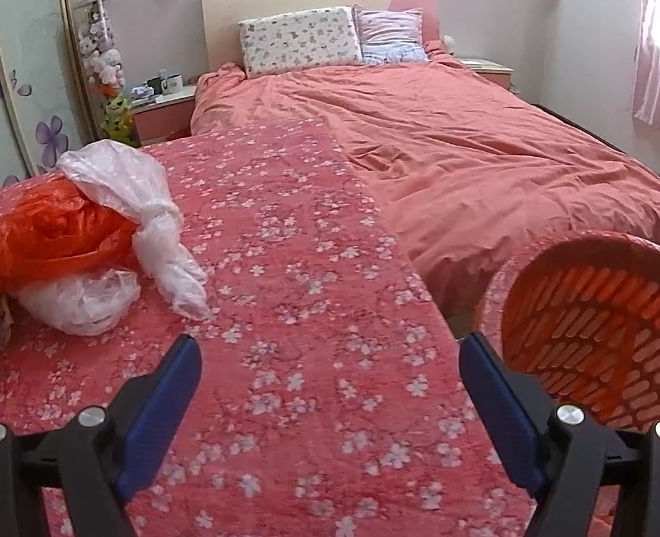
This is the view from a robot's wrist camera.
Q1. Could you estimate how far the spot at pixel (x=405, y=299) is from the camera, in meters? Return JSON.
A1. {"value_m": 0.228}

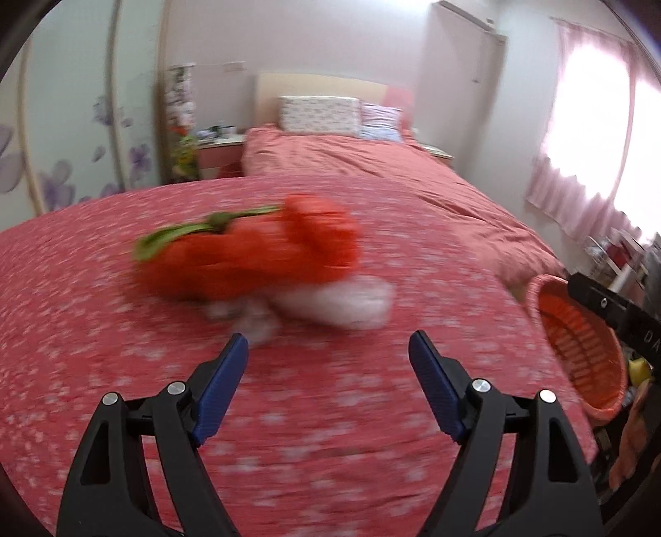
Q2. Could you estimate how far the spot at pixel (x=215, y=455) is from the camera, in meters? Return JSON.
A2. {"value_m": 0.117}

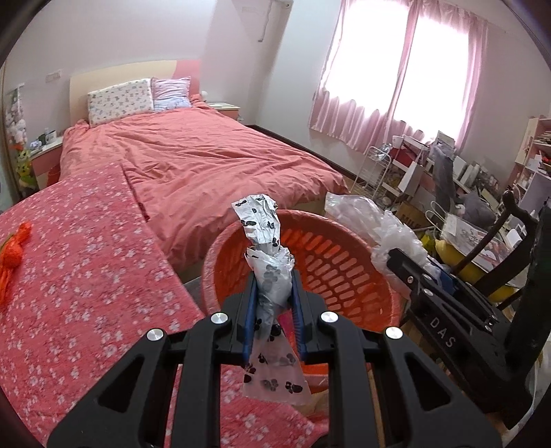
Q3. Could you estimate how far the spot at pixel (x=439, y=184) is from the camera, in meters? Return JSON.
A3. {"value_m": 0.950}

